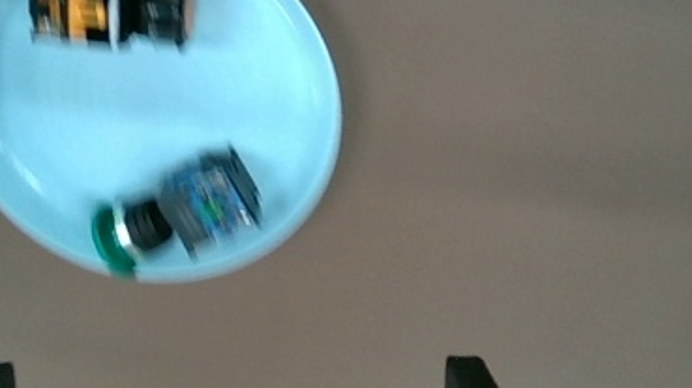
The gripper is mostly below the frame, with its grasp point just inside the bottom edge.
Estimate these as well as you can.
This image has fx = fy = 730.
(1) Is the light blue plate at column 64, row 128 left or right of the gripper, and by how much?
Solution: Left: 9.8 cm
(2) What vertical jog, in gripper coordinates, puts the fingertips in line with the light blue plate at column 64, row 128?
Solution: Up: 3.0 cm
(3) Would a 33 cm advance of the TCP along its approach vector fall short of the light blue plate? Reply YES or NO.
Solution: NO
